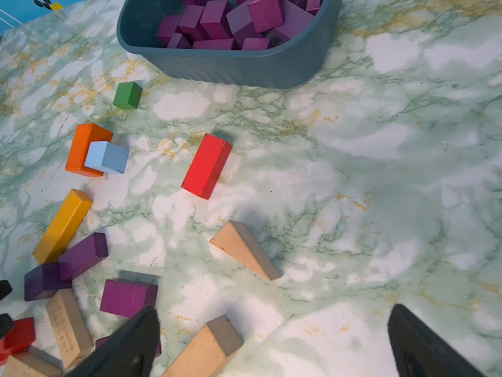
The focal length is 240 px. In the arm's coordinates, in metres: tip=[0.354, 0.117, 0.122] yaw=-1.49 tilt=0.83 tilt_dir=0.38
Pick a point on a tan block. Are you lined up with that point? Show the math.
Tan block: pixel (205, 356)
Where the gripper would land if it went straight down: (309, 291)
Gap right in the picture ≈ -0.078 m
Gap up in the picture ≈ -0.043 m
Picture right, in the arm's axes = (cos(yaw), sin(yaw)) = (cos(-1.49), sin(-1.49)) = (0.081, -0.997)
Picture up, in the arm's axes = (-sin(yaw), cos(yaw)) = (0.997, 0.081)
Move = gap right × picture right + gap up × picture up = -0.078 × (0.081, -0.997) + (-0.043) × (0.997, 0.081) = (-0.049, 0.074) m
Target = tip + move = (0.354, 0.117) + (-0.049, 0.074) = (0.305, 0.191) m
Length of the move = √((-0.049)² + 0.074²) = 0.089 m
Lined up (within 0.02 m)? 0.089 ≥ 0.02, so no
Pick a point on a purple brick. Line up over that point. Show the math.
Purple brick: pixel (42, 281)
Where the gripper would land if it went straight down: (309, 291)
Gap right in the picture ≈ -0.293 m
Gap up in the picture ≈ 0.003 m
Picture right, in the arm's axes = (cos(yaw), sin(yaw)) = (cos(-1.49), sin(-1.49)) = (0.081, -0.997)
Picture up, in the arm's axes = (-sin(yaw), cos(yaw)) = (0.997, 0.081)
Move = gap right × picture right + gap up × picture up = -0.293 × (0.081, -0.997) + 0.003 × (0.997, 0.081) = (-0.021, 0.292) m
Target = tip + move = (0.354, 0.117) + (-0.021, 0.292) = (0.333, 0.409) m
Length of the move = √((-0.021)² + 0.292²) = 0.293 m
Lined up before moving (within 0.02 m)? 0.293 ≥ 0.02, so no
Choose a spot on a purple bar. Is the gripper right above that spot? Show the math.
Purple bar: pixel (127, 296)
Where the gripper would land if it went straight down: (309, 291)
Gap right in the picture ≈ -0.178 m
Gap up in the picture ≈ -0.009 m
Picture right, in the arm's axes = (cos(yaw), sin(yaw)) = (cos(-1.49), sin(-1.49)) = (0.081, -0.997)
Picture up, in the arm's axes = (-sin(yaw), cos(yaw)) = (0.997, 0.081)
Move = gap right × picture right + gap up × picture up = -0.178 × (0.081, -0.997) + (-0.009) × (0.997, 0.081) = (-0.023, 0.177) m
Target = tip + move = (0.354, 0.117) + (-0.023, 0.177) = (0.331, 0.294) m
Length of the move = √((-0.023)² + 0.177²) = 0.178 m
Lined up (within 0.02 m)? 0.178 ≥ 0.02, so no
